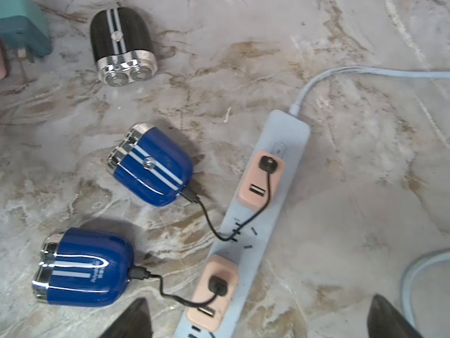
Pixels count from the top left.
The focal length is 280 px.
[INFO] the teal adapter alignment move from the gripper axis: 21.9 centimeters to the left, then 7.1 centimeters up
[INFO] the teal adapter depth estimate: 25.6 centimeters
